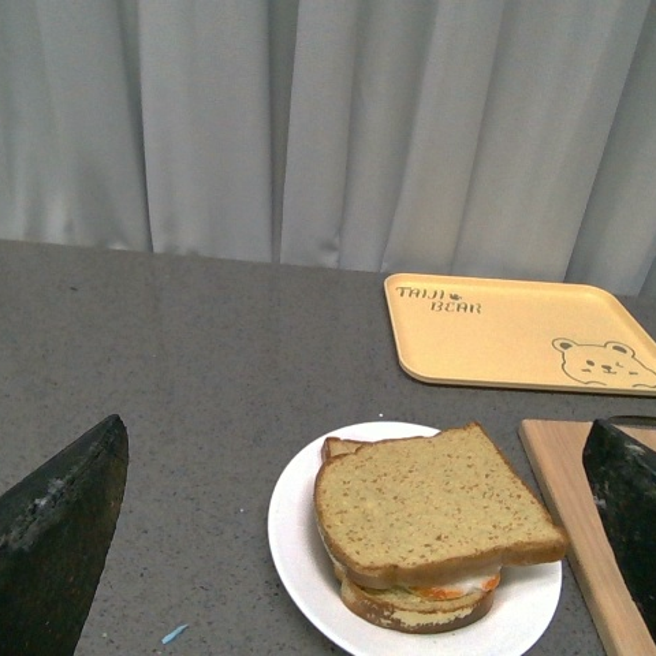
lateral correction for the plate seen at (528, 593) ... Right.
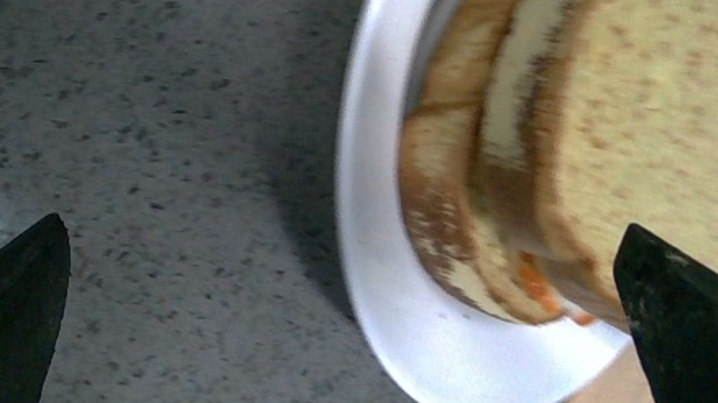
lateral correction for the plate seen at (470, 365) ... Right.
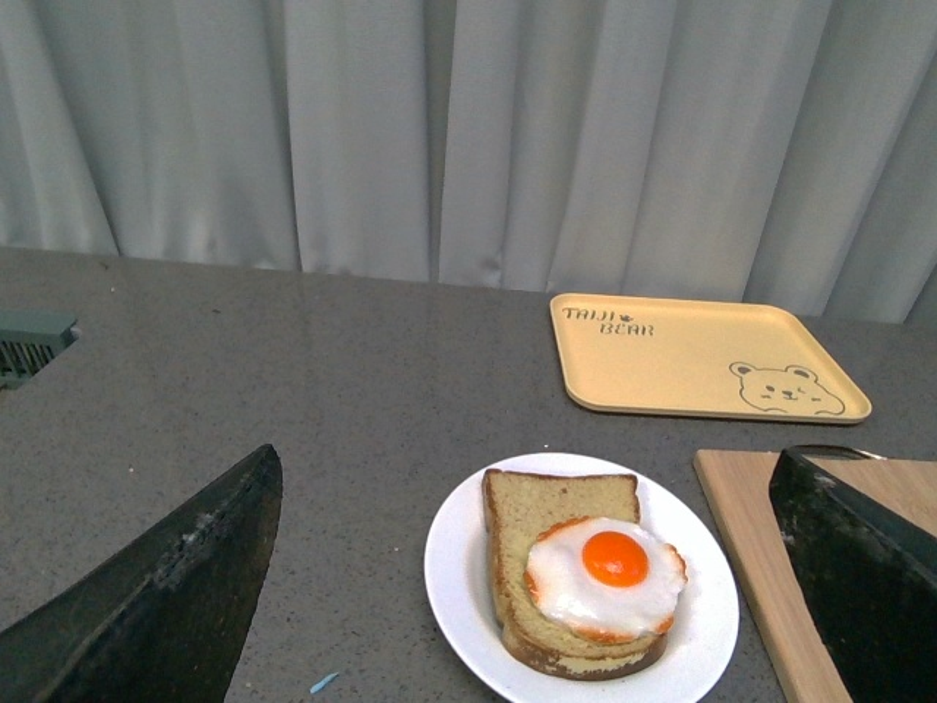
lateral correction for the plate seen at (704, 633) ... Right.
